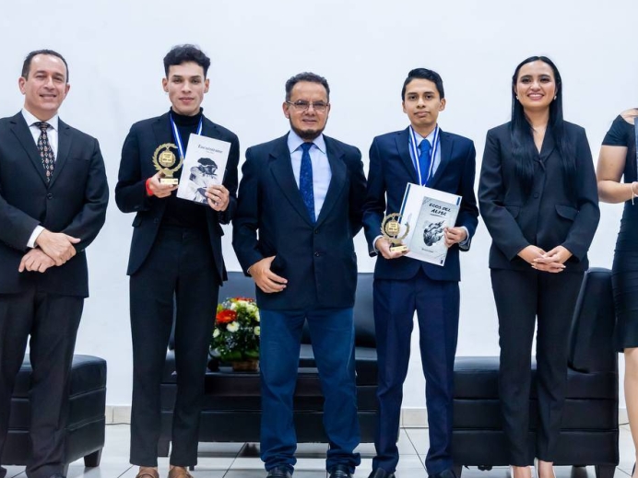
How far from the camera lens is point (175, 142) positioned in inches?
133

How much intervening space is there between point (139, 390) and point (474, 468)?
1769mm

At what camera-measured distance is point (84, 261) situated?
139 inches

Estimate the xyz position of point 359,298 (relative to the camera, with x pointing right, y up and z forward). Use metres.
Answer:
(0.25, -0.37, 5.31)

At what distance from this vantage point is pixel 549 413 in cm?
333

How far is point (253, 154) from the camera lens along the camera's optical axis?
11.6ft

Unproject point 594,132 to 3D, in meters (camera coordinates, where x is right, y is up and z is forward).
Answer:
(1.88, 0.73, 5.73)

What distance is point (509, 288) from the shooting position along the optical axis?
331cm

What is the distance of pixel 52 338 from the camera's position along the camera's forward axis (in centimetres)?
342

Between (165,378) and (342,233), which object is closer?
(342,233)

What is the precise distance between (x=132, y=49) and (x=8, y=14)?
869 millimetres

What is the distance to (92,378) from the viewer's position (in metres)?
4.05

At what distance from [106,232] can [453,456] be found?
3.08 metres

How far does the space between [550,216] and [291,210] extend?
1.02 meters

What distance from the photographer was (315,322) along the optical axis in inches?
136

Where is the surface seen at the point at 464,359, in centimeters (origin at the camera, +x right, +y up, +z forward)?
(67, -56, 393)

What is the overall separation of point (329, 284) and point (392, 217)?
0.37m

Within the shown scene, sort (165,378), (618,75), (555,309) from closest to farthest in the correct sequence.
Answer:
(555,309)
(165,378)
(618,75)

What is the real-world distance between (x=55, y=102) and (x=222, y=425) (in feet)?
5.92

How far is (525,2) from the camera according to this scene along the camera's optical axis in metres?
5.74

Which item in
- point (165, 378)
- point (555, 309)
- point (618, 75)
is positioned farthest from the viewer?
point (618, 75)

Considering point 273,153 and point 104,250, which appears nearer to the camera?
point 273,153
